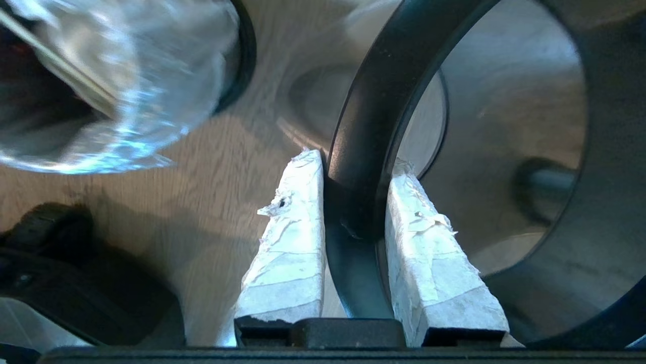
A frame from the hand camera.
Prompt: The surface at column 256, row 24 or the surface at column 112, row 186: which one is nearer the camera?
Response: the surface at column 256, row 24

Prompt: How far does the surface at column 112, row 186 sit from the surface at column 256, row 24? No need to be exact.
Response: 41 cm

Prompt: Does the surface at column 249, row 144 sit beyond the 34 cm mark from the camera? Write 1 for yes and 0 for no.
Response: 1

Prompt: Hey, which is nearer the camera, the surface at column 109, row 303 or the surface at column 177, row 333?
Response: the surface at column 109, row 303

